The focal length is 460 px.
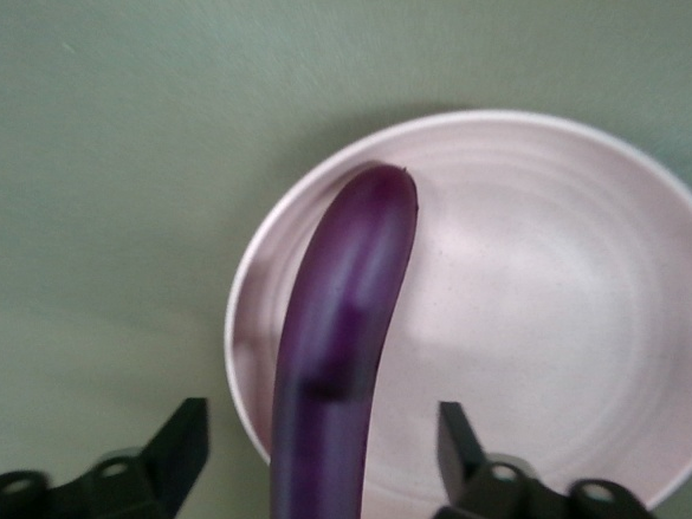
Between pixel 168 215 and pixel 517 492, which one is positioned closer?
pixel 517 492

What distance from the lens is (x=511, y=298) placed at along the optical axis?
0.190 m

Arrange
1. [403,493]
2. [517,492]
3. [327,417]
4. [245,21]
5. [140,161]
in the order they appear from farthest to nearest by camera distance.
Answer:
[403,493]
[140,161]
[245,21]
[327,417]
[517,492]

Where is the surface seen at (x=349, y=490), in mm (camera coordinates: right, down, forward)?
(1, 84, 166)

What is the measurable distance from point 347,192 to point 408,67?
0.181 feet

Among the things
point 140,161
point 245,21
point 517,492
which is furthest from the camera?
point 140,161

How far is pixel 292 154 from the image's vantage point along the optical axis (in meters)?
0.190

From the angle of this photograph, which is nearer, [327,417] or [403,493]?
[327,417]

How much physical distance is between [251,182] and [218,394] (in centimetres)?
10.9

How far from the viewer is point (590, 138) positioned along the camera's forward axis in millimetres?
154

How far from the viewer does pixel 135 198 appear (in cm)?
20.4

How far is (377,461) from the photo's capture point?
0.221m

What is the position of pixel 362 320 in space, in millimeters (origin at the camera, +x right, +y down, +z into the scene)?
(6, 21, 154)

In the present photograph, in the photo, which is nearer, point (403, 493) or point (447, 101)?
point (447, 101)

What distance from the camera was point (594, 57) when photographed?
16.6cm

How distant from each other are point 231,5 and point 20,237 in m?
0.146

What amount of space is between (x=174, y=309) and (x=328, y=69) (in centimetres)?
13.0

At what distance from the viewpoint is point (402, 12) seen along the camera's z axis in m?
0.169

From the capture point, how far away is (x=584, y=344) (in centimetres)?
19.1

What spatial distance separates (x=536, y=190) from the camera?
0.173 metres

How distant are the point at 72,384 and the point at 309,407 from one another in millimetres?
156

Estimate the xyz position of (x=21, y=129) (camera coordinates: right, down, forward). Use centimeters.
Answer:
(-14.2, -5.7, 20.1)

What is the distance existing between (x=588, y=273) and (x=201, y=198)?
0.164 metres
